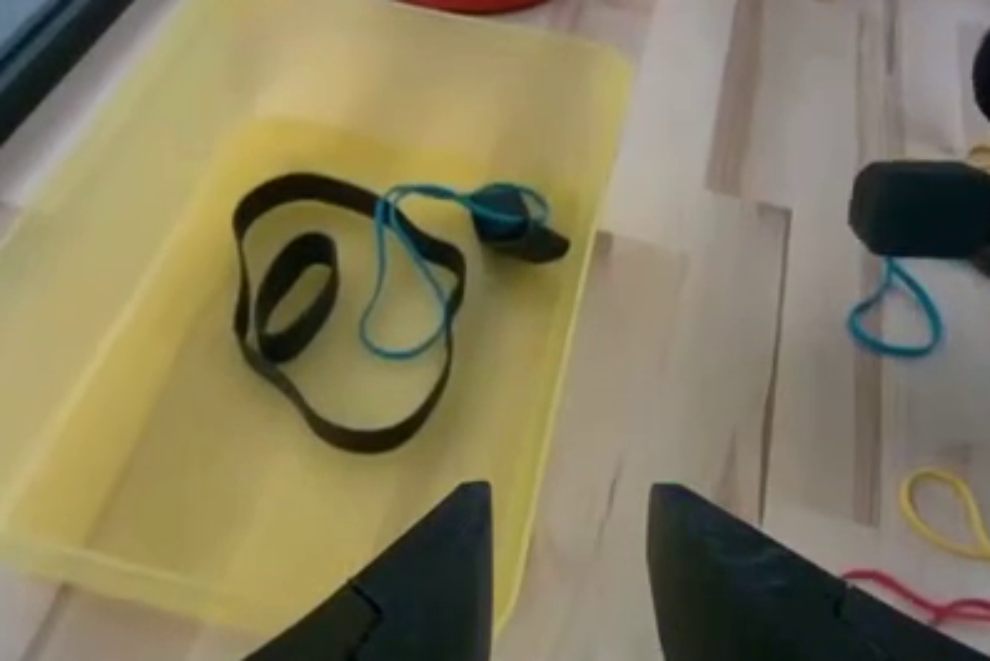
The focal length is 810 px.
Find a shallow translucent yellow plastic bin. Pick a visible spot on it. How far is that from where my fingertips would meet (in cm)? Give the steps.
Where the fingertips would meet: pixel (575, 518), depth: about 11.0 cm
Shallow translucent yellow plastic bin: pixel (71, 395), depth: about 30.0 cm
Forward = object depth - fingertip depth = 30.0 - 11.0 = 19.0 cm
Right of the fingertips: about -17.0 cm
Down from the fingertips: about -1.2 cm
Straight-line distance = sqrt(forward^2 + right^2 + down^2) = sqrt(19.0^2 + (-17.0)^2 + (-1.2)^2) = 25.5 cm
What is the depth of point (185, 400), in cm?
30.4
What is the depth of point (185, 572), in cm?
26.9
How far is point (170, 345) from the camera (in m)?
0.315
